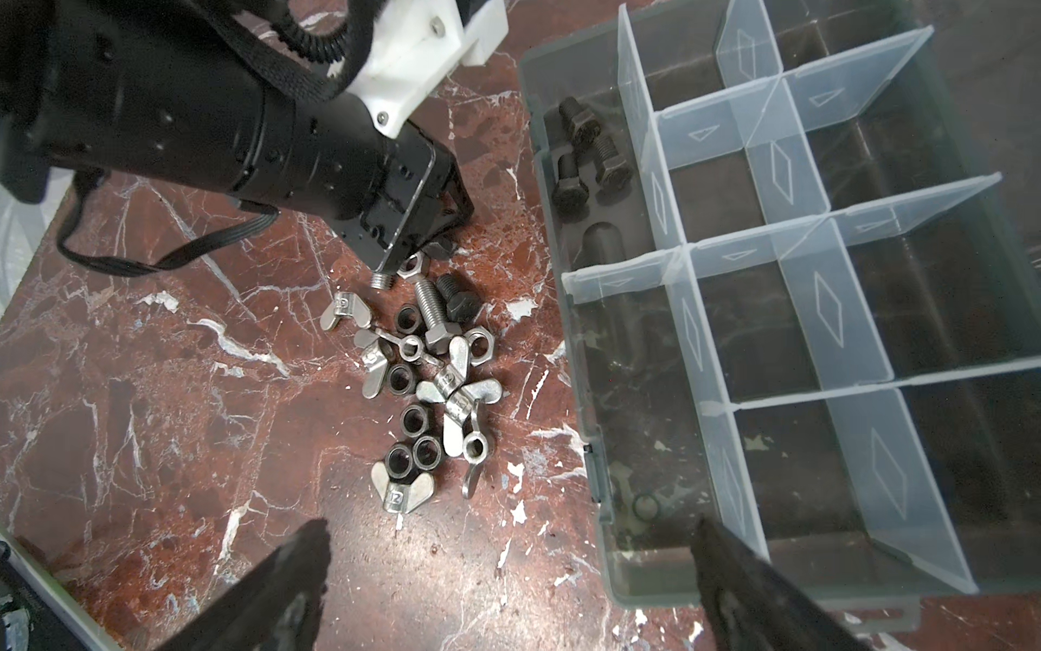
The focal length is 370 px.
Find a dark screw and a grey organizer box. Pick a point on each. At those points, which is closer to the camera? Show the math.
Dark screw: at (461, 301), depth ≈ 24.4 cm
Grey organizer box: at (786, 145), depth ≈ 18.9 cm
Depths: 18.9 < 24.4
Answer: grey organizer box
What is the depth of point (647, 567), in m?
0.203
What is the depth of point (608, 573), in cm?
16.9
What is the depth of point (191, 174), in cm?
12.5
